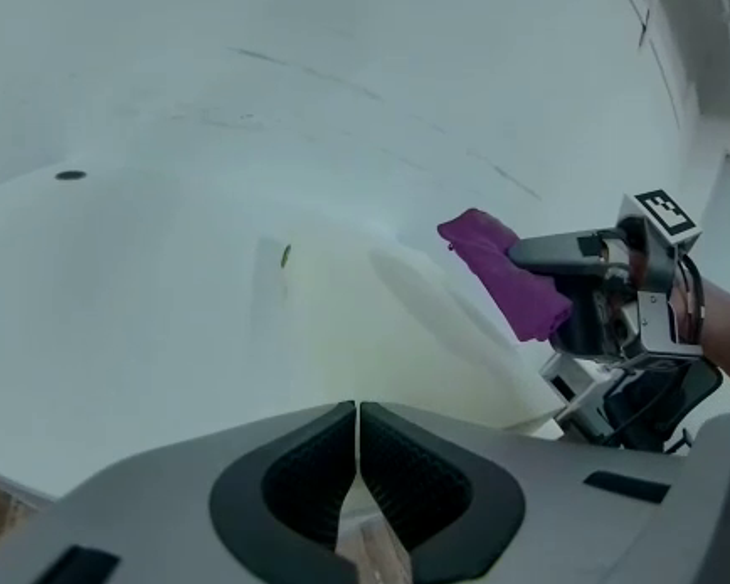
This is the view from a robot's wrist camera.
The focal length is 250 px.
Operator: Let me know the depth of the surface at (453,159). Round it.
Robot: I'd estimate 63 cm.
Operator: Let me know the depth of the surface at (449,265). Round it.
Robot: I'd estimate 84 cm.
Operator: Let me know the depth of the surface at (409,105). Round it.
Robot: I'd estimate 52 cm.
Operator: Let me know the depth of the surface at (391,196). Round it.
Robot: I'd estimate 65 cm.
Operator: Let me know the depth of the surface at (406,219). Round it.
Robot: I'd estimate 70 cm.
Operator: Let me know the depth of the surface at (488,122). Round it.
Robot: I'd estimate 59 cm.
